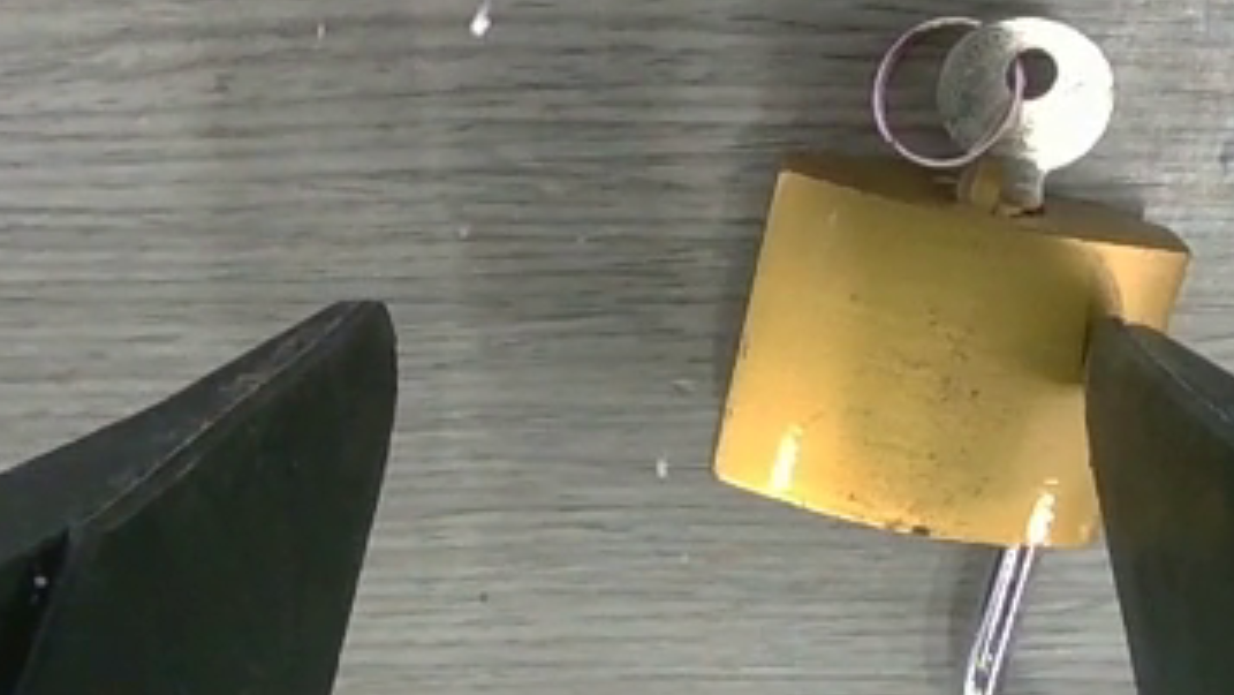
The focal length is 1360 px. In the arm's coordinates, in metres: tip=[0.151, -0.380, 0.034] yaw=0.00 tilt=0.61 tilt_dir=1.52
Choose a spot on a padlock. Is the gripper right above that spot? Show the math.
Padlock: at (935, 357)
Spot straight below the gripper: (732, 315)
Gap right in the picture ≈ 0.022 m
Gap up in the picture ≈ -0.001 m
Picture right, in the arm's axes = (cos(yaw), sin(yaw)) = (cos(0.00), sin(0.00)) = (1.000, 0.000)
Picture up, in the arm's axes = (-sin(yaw), cos(yaw)) = (0.000, 1.000)
Move = gap right × picture right + gap up × picture up = 0.022 × (1.000, 0.000) + (-0.001) × (0.000, 1.000) = (0.022, -0.001) m
New position = tip + move = (0.151, -0.380) + (0.022, -0.001) = (0.173, -0.381) m
Length of the move = √(0.022² + (-0.001)²) = 0.022 m
Lined up (within 0.02 m)? 0.022 ≥ 0.02, so no
